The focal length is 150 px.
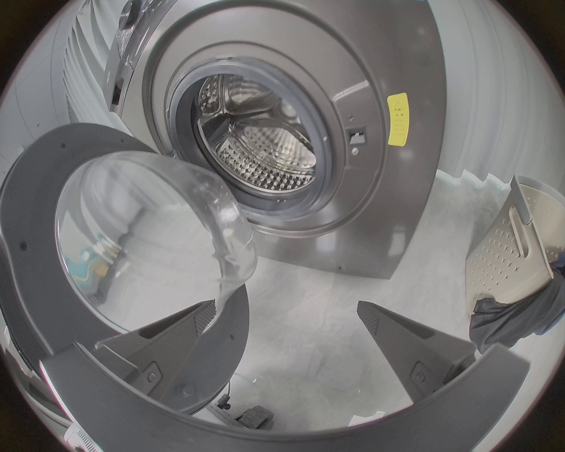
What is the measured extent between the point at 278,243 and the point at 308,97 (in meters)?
0.389

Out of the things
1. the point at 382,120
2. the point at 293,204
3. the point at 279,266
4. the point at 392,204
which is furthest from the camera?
the point at 279,266

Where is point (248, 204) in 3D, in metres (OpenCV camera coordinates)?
(-0.086, -0.054, 0.384)

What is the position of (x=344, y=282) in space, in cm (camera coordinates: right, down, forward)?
(21.3, 19.6, 48.9)

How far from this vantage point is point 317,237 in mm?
354

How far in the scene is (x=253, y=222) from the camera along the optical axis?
0.416 metres

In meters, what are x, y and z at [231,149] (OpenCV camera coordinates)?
(-0.196, -0.295, 0.539)

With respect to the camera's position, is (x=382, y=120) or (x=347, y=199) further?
(x=347, y=199)

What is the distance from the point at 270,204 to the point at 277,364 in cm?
50.8

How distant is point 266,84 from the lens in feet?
0.441

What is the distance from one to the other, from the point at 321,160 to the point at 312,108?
69 millimetres

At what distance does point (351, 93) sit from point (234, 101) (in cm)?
49.5

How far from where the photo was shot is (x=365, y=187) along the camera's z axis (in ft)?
0.649

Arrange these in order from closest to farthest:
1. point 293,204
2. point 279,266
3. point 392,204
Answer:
point 392,204 < point 293,204 < point 279,266

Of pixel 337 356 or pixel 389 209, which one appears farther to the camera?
pixel 337 356

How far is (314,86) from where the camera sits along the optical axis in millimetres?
122

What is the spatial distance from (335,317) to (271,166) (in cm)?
58.3

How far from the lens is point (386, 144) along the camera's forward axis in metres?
0.137

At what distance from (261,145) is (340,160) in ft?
1.526

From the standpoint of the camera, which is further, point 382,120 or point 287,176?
point 287,176

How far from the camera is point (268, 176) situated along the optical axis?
55.0cm

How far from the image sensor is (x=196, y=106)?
23.2cm

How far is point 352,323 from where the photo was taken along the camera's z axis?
397 mm
